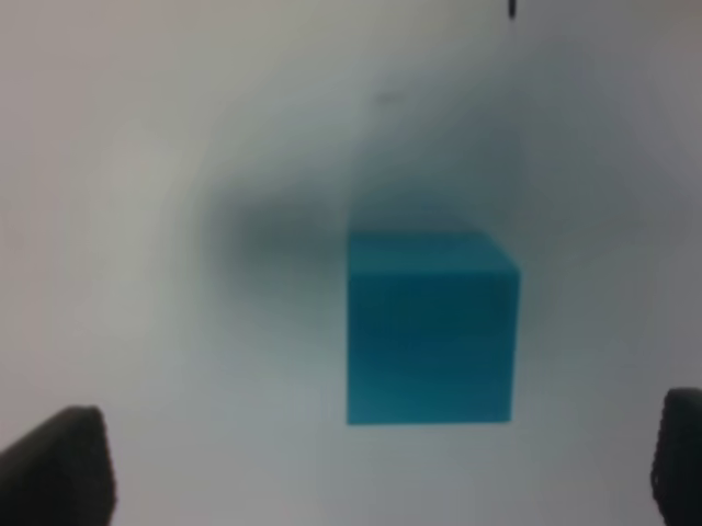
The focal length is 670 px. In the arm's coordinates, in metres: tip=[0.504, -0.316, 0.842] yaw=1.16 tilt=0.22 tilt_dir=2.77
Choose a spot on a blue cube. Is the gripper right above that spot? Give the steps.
Blue cube: at (434, 296)
Going straight down, the gripper lands at: (358, 351)
Offset right in the picture ~ 0.018 m
Offset up in the picture ~ 0.014 m
Picture right, in the arm's axes = (cos(yaw), sin(yaw)) = (cos(1.16), sin(1.16)) = (0.399, 0.917)
Picture up, in the arm's axes = (-sin(yaw), cos(yaw)) = (-0.917, 0.399)
Move = offset right * picture right + offset up * picture up = 0.018 * (0.399, 0.917) + 0.014 * (-0.917, 0.399) = (-0.006, 0.022) m
New position = tip + move = (0.504, -0.316) + (-0.006, 0.022) = (0.498, -0.294) m
Distance to move = sqrt((-0.006)**2 + 0.022**2) = 0.023 m
Lined up (within 0.02 m)? 0.023 >= 0.02, so no
